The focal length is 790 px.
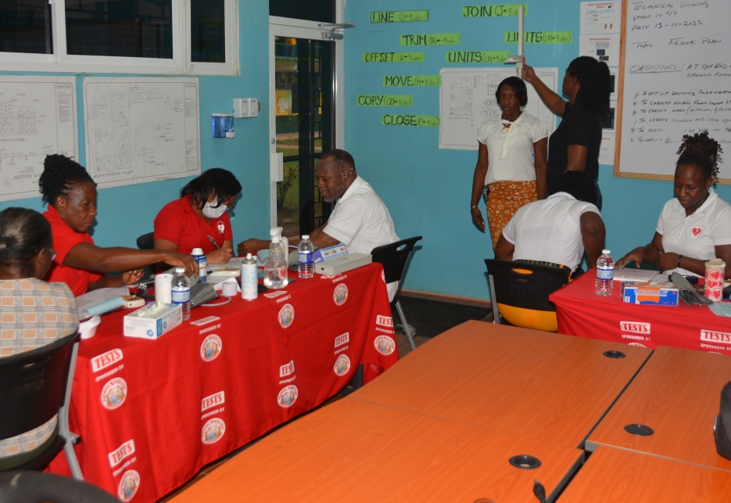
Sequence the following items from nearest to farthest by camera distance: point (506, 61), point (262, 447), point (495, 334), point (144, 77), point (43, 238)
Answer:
point (262, 447), point (43, 238), point (495, 334), point (144, 77), point (506, 61)

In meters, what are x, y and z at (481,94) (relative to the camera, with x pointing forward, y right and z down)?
(6.26, 0.92, -1.25)

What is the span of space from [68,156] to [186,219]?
0.85 m

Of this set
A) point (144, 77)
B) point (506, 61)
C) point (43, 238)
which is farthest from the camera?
point (506, 61)

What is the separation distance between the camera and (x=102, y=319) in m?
3.11

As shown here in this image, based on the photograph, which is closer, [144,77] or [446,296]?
[144,77]

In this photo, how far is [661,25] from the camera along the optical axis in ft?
18.0

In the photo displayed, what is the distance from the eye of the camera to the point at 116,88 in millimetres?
4637

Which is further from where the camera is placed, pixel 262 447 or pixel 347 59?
pixel 347 59

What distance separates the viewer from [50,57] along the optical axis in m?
4.29

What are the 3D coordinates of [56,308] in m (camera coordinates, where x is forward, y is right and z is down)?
(2.55, -1.00, 0.18)

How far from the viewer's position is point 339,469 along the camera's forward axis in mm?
2058

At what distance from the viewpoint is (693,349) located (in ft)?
10.7

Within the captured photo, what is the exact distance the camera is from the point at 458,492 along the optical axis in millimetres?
1946

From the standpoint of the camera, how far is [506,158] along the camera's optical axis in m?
5.78

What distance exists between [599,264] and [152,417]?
6.73 ft

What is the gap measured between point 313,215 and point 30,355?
4589 mm

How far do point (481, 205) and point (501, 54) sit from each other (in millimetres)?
1217

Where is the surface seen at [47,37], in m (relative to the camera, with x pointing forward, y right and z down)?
(4.29, -1.74, -1.17)

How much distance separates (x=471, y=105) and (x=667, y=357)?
12.3 ft

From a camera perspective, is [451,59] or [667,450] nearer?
[667,450]

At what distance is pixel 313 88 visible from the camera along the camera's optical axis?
6.64m

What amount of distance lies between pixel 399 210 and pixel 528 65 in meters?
1.64
